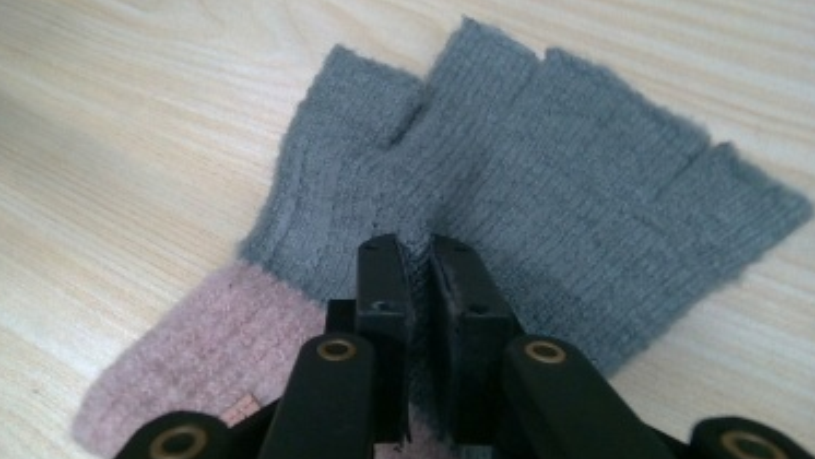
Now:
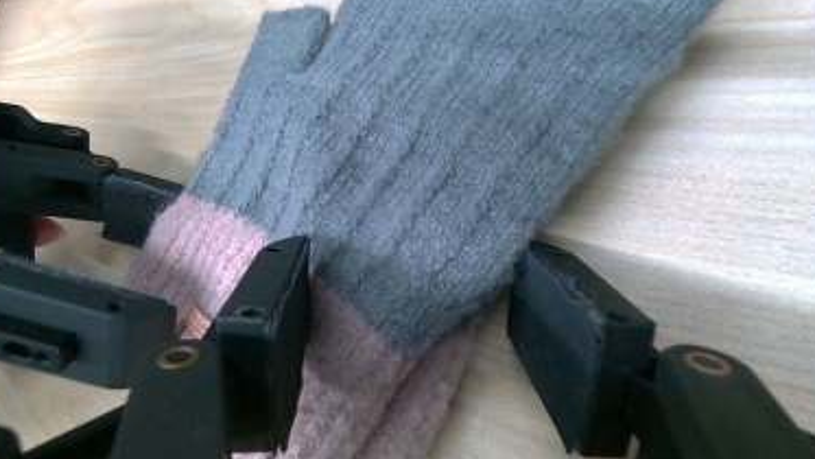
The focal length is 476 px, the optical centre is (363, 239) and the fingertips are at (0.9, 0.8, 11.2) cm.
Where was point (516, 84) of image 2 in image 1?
[587, 259]
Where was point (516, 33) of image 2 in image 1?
[595, 207]
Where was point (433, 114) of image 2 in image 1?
[504, 271]
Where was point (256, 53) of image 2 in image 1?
[324, 98]
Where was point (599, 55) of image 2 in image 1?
[669, 255]
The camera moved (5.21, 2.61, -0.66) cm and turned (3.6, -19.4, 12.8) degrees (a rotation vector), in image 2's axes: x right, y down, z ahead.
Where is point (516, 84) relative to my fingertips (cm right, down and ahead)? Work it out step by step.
Same point in image 1: (587, 259)
Lens distortion: small
Without the rotation = (587, 259) rotated by (-3.6, 19.4, -12.8) degrees = (834, 213)
Shift in x = 834 − 516 = 318 px
Pixels from centre = 834 − 363 = 471 px
Depth = (focal length × move right − pixels from centre × move ahead) / shift = (476 × 5.21 − 471 × (-0.66)) / 318 = (2479.96 − (-310.86)) / 318 = 2790.82 / 318 = 8.8 cm
Right of the camera = (x − centre x) × depth / focal length = (516 − 363) × 8.8 / 476 = 2.8 cm
Down from the camera = (y − centre y) × depth / focal length = (84 − 239) × 8.8 / 476 = -2.9 cm
From the fingertips = (right, down, depth) − fingertips = (2.8, -2.9, 8.8) − (0.9, 0.8, 11.2) = (1.9, -3.7, -2.4) cm
Would closing now pinch that exact spot? no
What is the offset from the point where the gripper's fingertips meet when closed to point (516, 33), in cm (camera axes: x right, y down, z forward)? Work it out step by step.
Same point in image 1: (595, 207)
Lens distortion: small
Without the rotation = (595, 207) rotated by (-3.6, 19.4, -12.8) degrees = (826, 147)
Shift in x = 826 − 516 = 310 px
Pixels from centre = 826 − 363 = 463 px
Depth = (focal length × move right − pixels from centre × move ahead) / shift = (476 × 5.21 − 463 × (-0.66)) / 310 = (2479.96 − (-305.58)) / 310 = 2785.54 / 310 = 9.0 cm
Right of the camera = (x − centre x) × depth / focal length = (516 − 363) × 9.0 / 476 = 2.9 cm
Down from the camera = (y − centre y) × depth / focal length = (33 − 239) × 9.0 / 476 = -3.9 cm
From the fingertips = (right, down, depth) − fingertips = (2.9, -3.9, 9.0) − (0.9, 0.8, 11.2) = (2.0, -4.7, -2.2) cm
Would closing now pinch that exact spot? no
